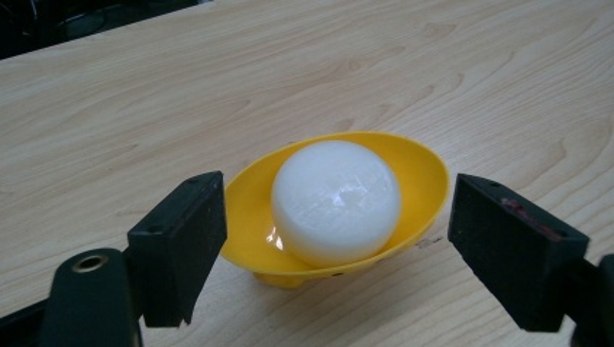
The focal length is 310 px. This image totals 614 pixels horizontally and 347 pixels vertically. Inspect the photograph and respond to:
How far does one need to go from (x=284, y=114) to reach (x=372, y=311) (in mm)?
164

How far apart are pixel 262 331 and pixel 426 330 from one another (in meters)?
0.092

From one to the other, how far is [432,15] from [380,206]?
0.284 m

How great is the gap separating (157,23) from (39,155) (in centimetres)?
18.4

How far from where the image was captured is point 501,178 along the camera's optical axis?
226 millimetres

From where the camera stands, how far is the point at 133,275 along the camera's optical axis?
6.6 centimetres

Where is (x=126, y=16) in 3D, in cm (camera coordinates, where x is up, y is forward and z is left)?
(70.7, 140.2, 80.7)

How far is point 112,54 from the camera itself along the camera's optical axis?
31.5 centimetres

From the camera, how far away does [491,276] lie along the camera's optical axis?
8.0cm

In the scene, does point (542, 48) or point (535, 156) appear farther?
point (542, 48)

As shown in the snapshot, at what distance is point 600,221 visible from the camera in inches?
8.14

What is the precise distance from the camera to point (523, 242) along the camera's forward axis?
0.230 ft

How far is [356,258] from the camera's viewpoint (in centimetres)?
14.5

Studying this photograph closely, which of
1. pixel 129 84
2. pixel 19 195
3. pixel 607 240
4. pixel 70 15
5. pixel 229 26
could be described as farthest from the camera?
pixel 70 15

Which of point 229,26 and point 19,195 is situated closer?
point 19,195

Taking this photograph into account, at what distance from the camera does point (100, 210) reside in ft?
0.723

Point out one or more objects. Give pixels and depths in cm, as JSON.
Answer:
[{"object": "yellow bowl", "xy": [426, 180], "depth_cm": 17.3}, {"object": "table", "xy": [219, 87], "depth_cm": 28.5}]

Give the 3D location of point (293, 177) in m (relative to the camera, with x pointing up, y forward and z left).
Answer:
(-0.002, 0.158, 0.006)
